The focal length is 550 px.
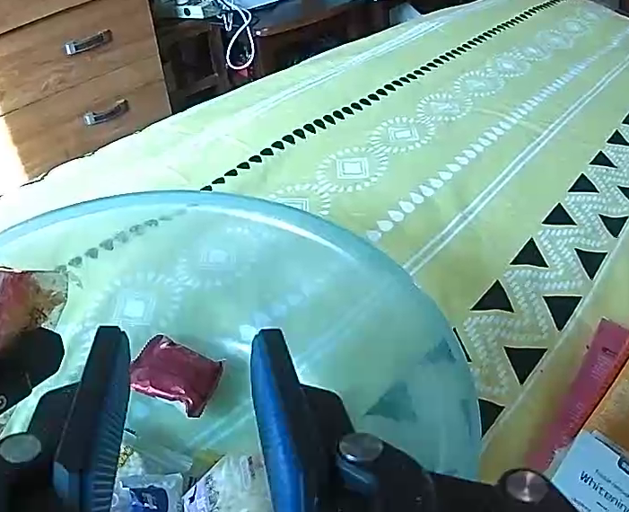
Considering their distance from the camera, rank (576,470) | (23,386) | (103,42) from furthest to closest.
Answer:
(103,42) > (576,470) > (23,386)

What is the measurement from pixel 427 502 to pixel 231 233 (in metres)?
0.350

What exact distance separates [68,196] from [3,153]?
62.4 cm

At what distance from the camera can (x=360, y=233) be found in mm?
540

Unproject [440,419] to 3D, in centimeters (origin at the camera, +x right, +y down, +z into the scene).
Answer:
(6.8, 8.5, 27.6)

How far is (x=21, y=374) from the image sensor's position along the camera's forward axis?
0.157 m

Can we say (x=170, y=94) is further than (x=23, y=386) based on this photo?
Yes

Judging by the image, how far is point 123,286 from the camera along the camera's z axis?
0.471 m

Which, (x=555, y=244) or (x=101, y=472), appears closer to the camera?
(x=101, y=472)

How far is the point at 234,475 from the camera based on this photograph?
27.5cm

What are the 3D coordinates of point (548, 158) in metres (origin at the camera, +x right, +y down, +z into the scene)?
(0.291, -0.109, 0.623)

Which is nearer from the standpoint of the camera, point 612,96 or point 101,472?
point 101,472

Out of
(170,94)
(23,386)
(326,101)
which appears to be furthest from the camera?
(170,94)

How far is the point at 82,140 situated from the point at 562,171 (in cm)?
100.6

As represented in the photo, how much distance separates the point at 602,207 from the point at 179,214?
45.6 cm

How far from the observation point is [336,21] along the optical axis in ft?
4.735

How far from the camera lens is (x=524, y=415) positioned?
39.2 centimetres

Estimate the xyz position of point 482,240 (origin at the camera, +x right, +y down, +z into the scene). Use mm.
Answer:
(168, -13, 530)

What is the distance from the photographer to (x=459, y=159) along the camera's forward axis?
2.046 ft

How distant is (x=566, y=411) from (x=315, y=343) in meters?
0.211

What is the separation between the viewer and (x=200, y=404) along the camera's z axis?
1.249 feet

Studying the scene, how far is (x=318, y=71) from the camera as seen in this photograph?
31.00 inches

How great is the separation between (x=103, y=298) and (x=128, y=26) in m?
0.864
